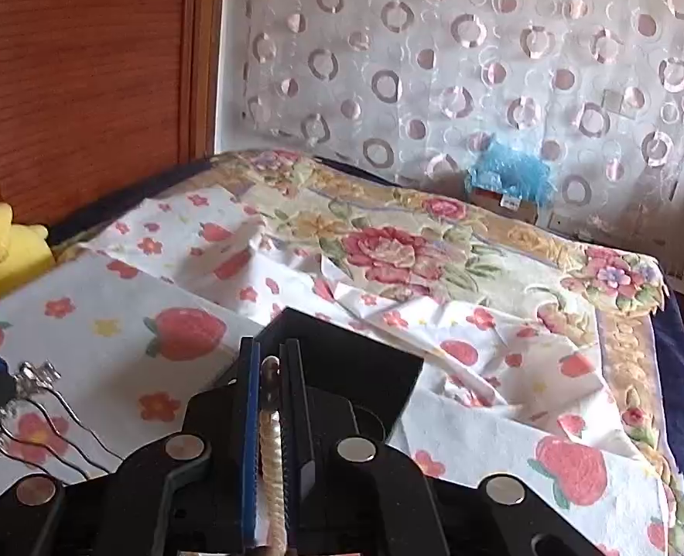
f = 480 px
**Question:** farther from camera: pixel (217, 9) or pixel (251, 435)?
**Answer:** Pixel (217, 9).

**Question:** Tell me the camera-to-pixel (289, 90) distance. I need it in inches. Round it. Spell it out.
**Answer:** Eighty-seven inches.

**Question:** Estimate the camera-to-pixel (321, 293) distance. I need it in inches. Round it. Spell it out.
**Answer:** Thirty-nine inches.

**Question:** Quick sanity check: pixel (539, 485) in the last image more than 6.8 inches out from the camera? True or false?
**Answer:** True.

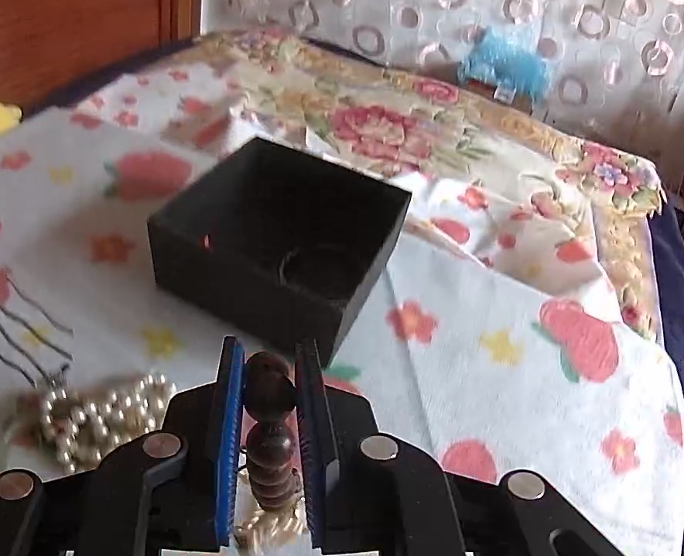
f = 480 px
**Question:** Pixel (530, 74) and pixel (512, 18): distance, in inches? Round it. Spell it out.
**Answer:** Ten inches.

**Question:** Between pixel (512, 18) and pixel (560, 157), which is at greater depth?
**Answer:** Pixel (512, 18).

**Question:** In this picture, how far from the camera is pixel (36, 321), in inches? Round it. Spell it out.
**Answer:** Ten inches.

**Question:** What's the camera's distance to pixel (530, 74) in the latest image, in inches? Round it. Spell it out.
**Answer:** Sixty-nine inches.

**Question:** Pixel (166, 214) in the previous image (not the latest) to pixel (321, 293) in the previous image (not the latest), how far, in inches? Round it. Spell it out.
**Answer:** Sixteen inches.

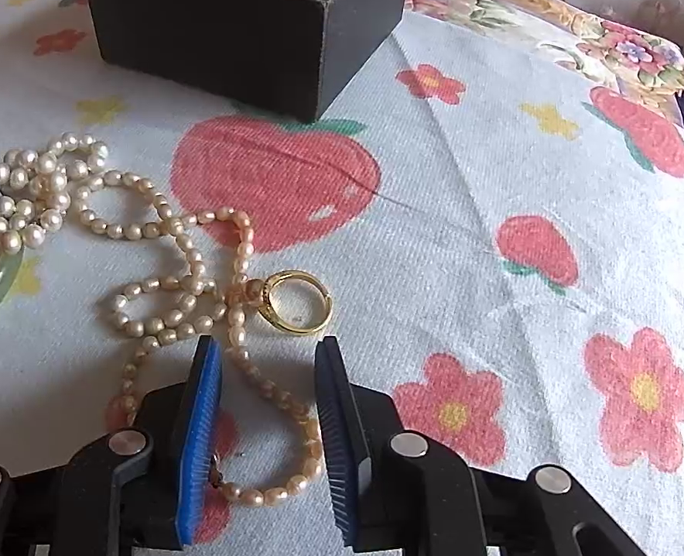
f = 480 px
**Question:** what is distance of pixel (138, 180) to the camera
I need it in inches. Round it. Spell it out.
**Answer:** Six inches.

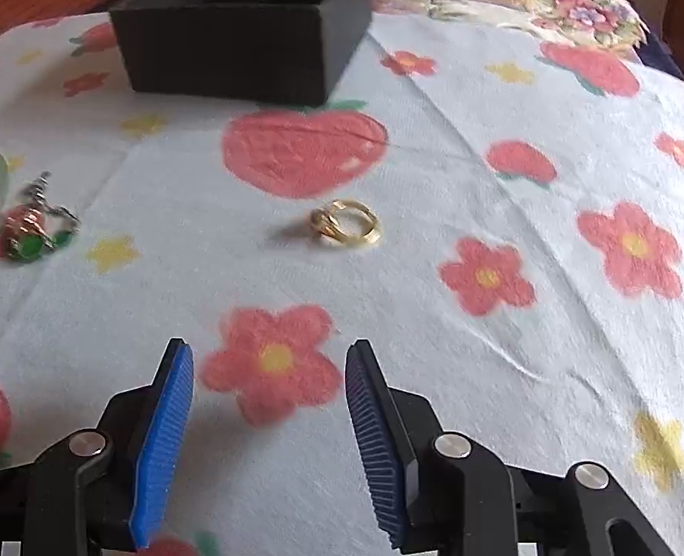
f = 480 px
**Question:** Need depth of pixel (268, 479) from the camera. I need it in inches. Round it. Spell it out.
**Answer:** Five inches.

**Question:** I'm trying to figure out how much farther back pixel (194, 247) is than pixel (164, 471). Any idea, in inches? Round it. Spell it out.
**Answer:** Four inches.

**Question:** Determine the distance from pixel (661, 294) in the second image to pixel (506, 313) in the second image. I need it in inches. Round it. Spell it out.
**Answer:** Thirty inches.

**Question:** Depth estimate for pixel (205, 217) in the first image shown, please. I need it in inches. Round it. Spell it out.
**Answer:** Forty-four inches.

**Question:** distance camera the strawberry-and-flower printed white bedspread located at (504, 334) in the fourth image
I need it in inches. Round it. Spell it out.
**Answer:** Six inches.

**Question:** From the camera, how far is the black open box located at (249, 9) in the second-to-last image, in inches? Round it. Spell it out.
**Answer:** Six inches.

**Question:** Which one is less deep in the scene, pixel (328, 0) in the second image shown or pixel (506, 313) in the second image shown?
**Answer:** Pixel (506, 313) in the second image shown.

